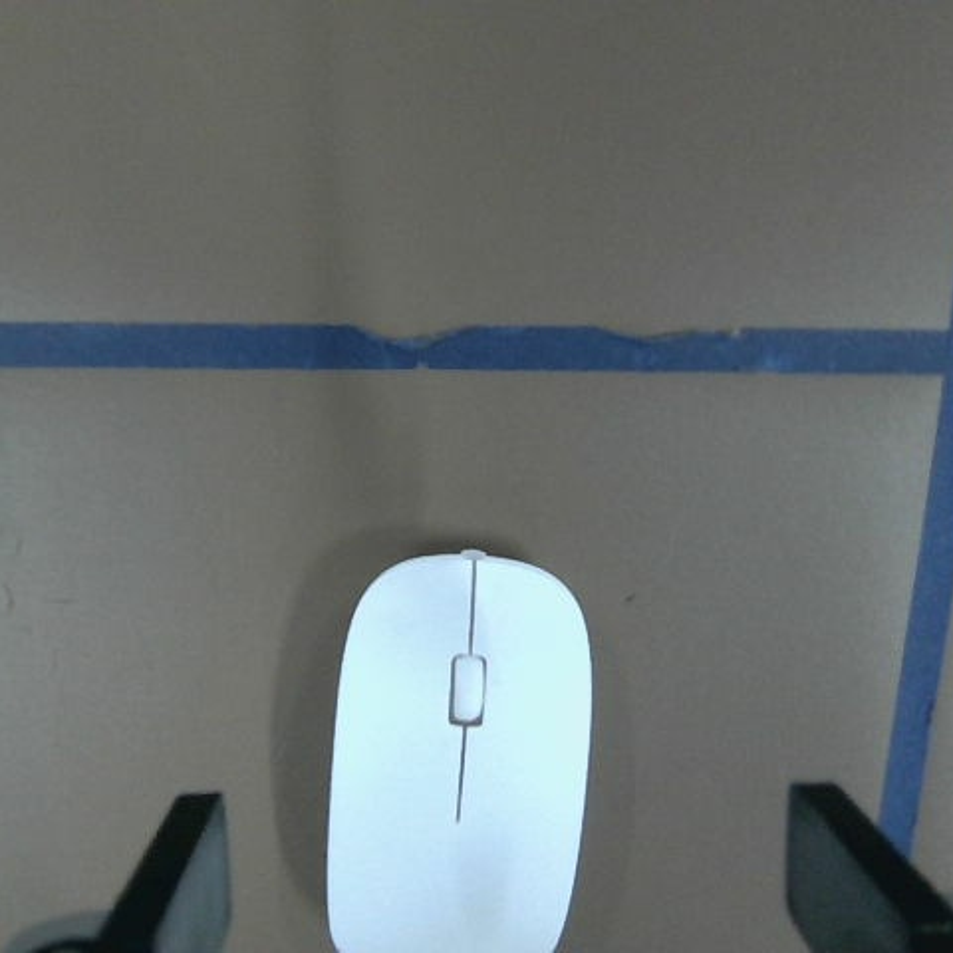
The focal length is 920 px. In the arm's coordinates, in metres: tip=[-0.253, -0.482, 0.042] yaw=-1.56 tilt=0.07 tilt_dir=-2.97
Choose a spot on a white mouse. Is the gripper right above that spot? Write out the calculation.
White mouse: pixel (465, 666)
Where the gripper would land: (486, 713)
Offset right in the image ≈ -0.005 m
Offset up in the image ≈ 0.011 m
Image right, in the arm's axes = (cos(yaw), sin(yaw)) = (cos(-1.56), sin(-1.56)) = (0.011, -1.000)
Image up, in the arm's axes = (-sin(yaw), cos(yaw)) = (1.000, 0.011)
Move = offset right * image right + offset up * image up = -0.005 * (0.011, -1.000) + 0.011 * (1.000, 0.011) = (0.011, 0.005) m
Goal = tip + move = (-0.253, -0.482) + (0.011, 0.005) = (-0.242, -0.477) m
Length of the move = sqrt(0.011^2 + 0.005^2) = 0.012 m
Lined up (within 0.02 m)? 0.012 < 0.02, so yes
